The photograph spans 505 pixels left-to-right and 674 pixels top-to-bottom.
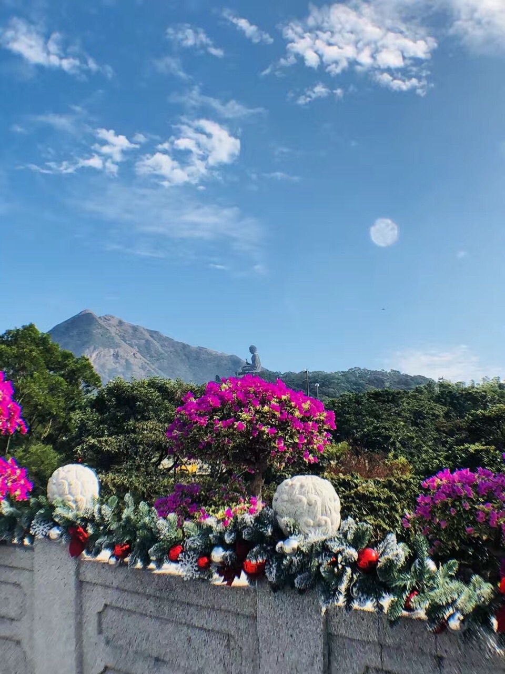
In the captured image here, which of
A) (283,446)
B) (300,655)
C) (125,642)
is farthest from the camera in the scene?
(283,446)

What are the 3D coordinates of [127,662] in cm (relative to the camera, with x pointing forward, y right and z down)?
(271, -68, 177)

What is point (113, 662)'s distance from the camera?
9.04 ft

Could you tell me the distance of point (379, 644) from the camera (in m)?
2.04

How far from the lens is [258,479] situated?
6938mm

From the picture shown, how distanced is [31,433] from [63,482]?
1185 centimetres

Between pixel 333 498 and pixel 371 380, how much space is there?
238 feet

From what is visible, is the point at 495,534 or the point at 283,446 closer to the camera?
the point at 495,534

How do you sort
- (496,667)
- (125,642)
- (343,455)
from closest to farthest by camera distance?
(496,667) < (125,642) < (343,455)

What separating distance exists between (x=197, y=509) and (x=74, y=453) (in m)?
7.81

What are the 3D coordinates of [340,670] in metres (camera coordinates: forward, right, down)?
(2.12, 0.37, 1.41)

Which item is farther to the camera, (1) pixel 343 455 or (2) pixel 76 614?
(1) pixel 343 455

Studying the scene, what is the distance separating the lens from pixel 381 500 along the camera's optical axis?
714 centimetres

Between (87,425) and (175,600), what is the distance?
11.7m

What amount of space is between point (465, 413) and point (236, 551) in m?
18.8

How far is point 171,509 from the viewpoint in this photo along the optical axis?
20.9ft

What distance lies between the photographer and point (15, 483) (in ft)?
12.7

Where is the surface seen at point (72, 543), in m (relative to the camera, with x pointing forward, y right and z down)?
(2.90, -1.05, 1.20)

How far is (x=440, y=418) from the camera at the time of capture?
55.9ft

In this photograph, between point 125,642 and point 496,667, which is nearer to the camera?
point 496,667

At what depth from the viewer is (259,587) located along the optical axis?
7.47 ft

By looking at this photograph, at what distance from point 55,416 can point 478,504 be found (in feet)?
41.3

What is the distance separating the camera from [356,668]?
208 cm
